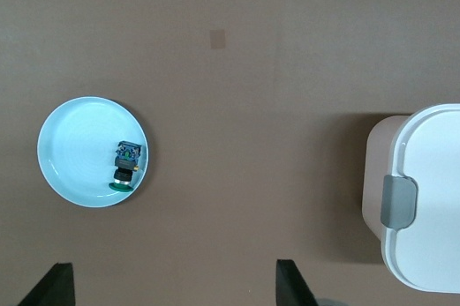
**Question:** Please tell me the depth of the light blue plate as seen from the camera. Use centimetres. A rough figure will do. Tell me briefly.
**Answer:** Around 57 centimetres.

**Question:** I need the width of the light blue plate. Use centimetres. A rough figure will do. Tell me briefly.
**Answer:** 18 centimetres, roughly.

